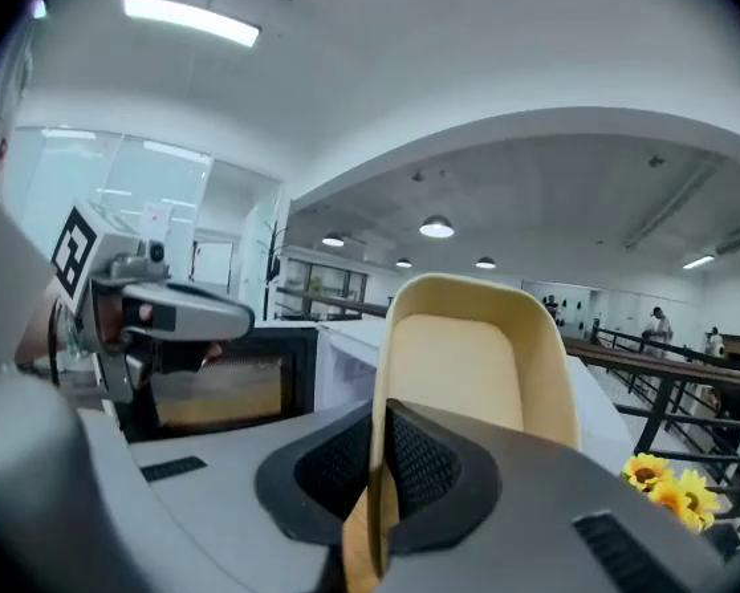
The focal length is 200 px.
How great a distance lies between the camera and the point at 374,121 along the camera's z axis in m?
1.566

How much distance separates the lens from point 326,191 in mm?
2209

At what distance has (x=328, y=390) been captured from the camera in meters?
0.358

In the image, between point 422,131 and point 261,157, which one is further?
point 261,157

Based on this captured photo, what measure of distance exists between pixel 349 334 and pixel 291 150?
3127mm

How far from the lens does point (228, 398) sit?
0.881 feet

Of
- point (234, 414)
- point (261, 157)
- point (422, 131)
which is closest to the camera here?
point (234, 414)

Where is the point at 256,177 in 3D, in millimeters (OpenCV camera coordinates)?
(-1488, -1552, 2255)

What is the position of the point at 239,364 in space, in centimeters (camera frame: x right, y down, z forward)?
(-20.4, 10.2, 27.6)

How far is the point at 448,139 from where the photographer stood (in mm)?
1108

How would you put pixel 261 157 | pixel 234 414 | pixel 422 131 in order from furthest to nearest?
pixel 261 157 > pixel 422 131 > pixel 234 414

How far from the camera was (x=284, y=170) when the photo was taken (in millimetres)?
2382

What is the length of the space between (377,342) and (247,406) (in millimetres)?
254

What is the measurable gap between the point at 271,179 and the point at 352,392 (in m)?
2.897

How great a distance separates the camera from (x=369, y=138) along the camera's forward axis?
1.580 meters

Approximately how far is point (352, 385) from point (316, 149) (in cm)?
295.1

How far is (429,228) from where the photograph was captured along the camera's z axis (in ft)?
9.735

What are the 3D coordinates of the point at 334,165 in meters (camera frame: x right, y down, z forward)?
(-0.387, -1.385, 1.921)

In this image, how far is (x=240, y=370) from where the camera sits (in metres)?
0.279

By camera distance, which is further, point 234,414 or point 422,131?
point 422,131

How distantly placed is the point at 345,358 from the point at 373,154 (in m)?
1.729

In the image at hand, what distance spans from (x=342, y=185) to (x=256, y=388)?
217.5 cm

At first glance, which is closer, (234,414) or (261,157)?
(234,414)
